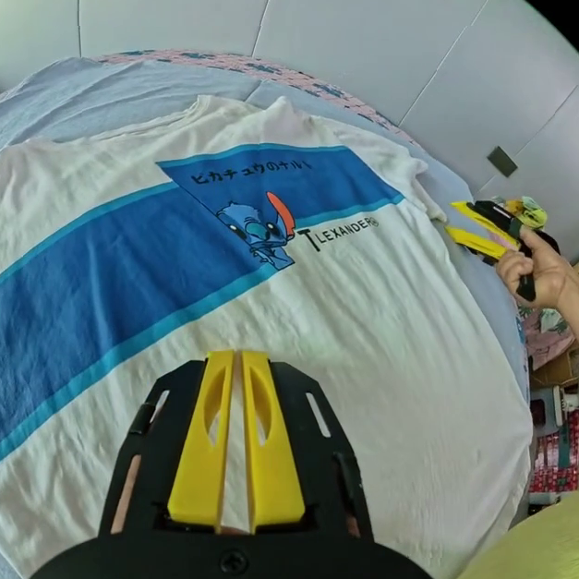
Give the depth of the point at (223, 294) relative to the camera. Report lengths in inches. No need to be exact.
The depth is 8 inches.
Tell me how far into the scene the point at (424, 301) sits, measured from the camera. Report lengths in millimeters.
The camera is 303 millimeters from the point at (424, 301).
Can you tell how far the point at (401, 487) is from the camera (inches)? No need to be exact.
About 7 inches.
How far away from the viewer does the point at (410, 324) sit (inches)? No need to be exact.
Maybe 11 inches.
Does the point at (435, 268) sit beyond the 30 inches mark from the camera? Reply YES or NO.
NO
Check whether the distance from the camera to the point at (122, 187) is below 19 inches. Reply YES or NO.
YES
